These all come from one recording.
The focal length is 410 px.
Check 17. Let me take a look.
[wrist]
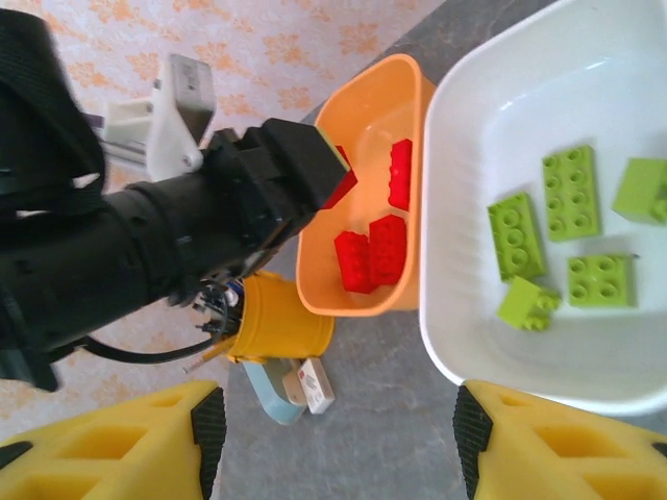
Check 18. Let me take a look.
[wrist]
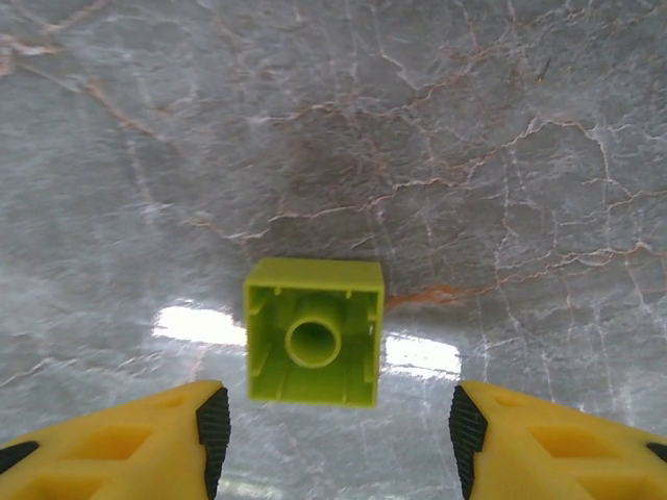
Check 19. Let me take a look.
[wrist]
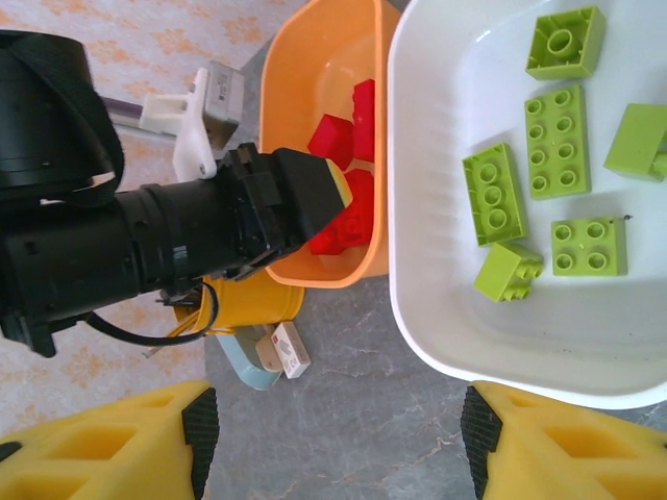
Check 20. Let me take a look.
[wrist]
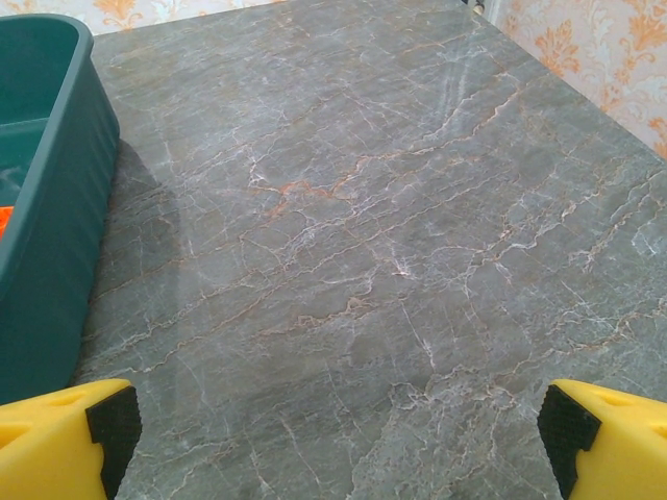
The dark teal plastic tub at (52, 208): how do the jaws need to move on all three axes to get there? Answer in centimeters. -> left by 11.2 cm / up by 1.7 cm / forward by 7.9 cm
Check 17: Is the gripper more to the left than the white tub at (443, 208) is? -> yep
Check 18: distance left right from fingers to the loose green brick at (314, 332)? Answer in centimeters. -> left by 0.6 cm
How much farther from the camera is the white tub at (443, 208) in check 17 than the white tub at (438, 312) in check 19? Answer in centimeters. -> 4.8 cm
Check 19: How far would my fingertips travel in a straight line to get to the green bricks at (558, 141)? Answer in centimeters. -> ~22.0 cm
